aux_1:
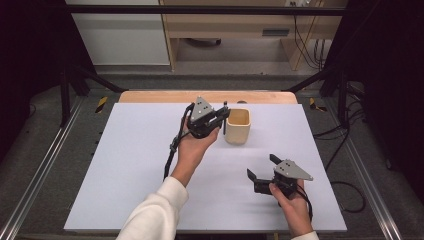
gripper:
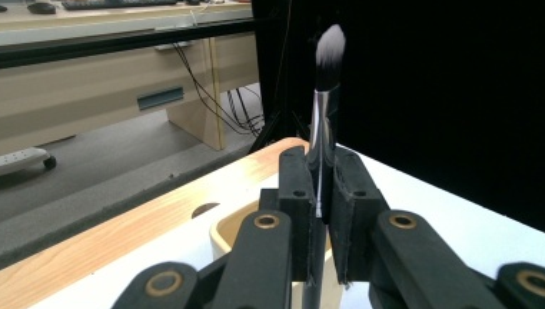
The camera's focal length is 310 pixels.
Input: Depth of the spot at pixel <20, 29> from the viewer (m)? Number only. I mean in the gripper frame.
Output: 1.00
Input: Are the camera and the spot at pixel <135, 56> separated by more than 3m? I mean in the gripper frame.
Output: no
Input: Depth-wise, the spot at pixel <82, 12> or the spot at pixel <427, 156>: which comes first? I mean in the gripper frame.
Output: spot at pixel <427, 156>
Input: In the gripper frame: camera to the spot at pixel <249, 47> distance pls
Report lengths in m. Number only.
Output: 1.62
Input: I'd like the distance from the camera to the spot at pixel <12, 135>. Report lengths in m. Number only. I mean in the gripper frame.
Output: 1.13
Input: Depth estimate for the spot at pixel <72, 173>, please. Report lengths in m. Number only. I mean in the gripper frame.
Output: 1.60
